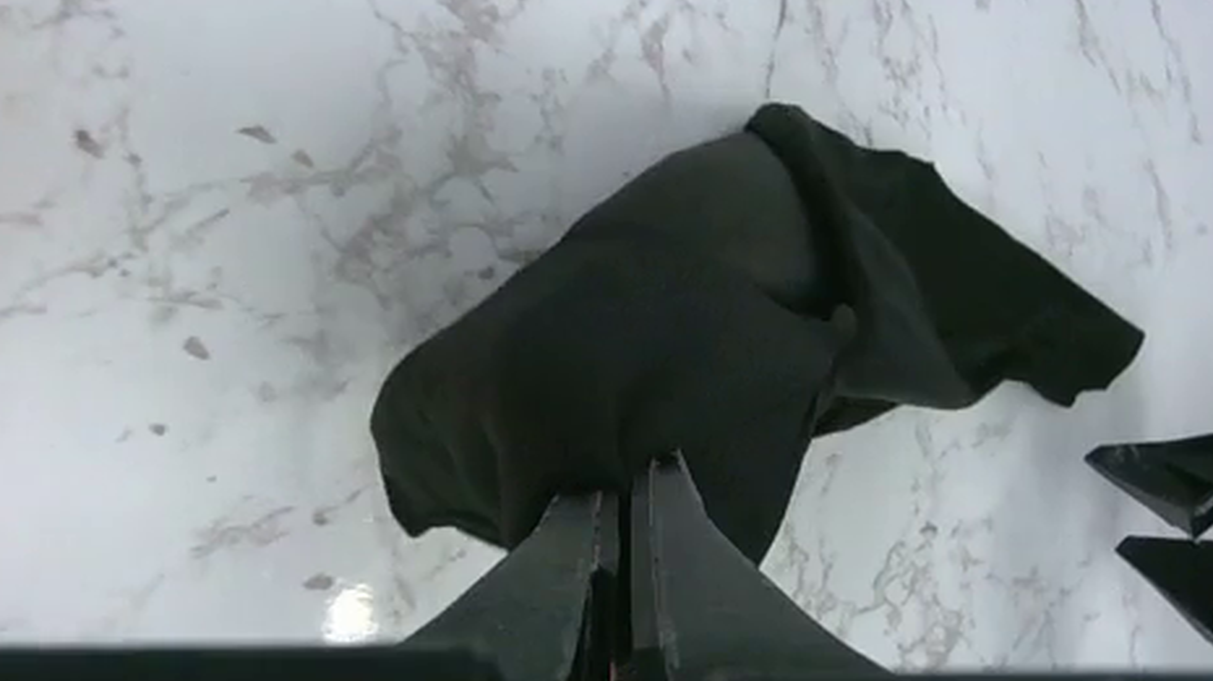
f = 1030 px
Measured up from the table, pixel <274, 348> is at 0.0cm.
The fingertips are 29.4cm off the table.
